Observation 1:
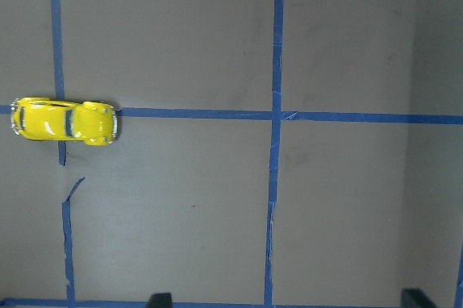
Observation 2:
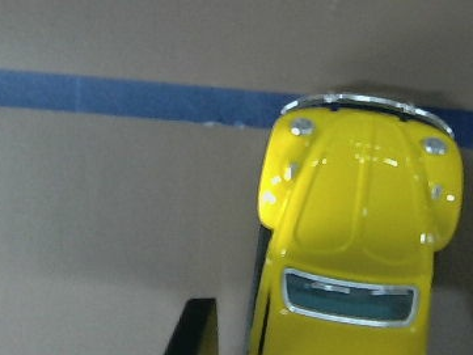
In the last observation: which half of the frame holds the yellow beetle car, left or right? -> right
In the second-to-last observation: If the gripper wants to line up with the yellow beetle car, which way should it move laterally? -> left
